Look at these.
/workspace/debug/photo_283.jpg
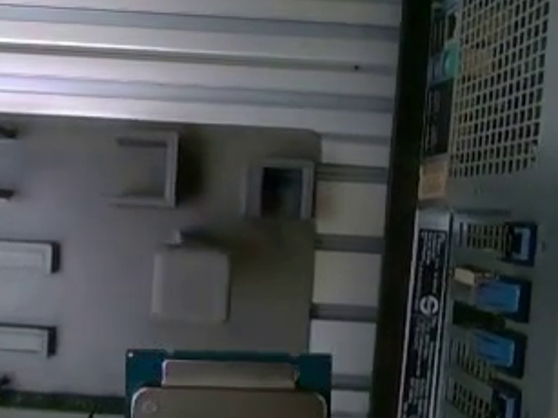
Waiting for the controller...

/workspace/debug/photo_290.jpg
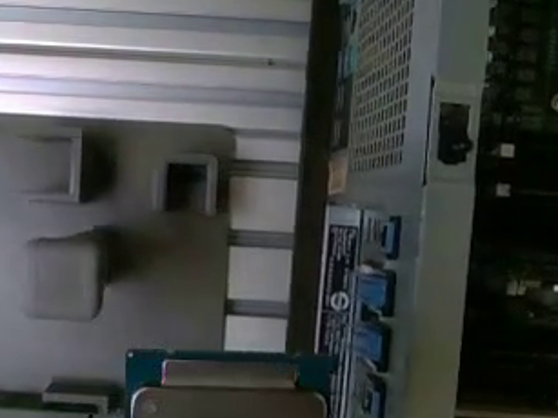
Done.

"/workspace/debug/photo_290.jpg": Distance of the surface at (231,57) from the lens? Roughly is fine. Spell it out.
Four hundred five millimetres

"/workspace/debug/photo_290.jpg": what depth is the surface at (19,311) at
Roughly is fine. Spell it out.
Three hundred eighty-four millimetres

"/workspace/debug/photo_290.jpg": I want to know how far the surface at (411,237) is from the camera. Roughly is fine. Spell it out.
Two hundred fifty-one millimetres

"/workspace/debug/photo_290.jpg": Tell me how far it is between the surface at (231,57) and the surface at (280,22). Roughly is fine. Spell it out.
Thirty-three millimetres

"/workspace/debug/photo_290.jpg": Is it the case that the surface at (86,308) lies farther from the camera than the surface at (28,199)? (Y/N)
N

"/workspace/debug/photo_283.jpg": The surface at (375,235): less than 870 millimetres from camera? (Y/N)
Y

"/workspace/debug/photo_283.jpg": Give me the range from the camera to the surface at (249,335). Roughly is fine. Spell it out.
Four hundred three millimetres

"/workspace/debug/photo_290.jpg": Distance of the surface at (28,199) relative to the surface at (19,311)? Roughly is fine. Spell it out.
Sixty-three millimetres

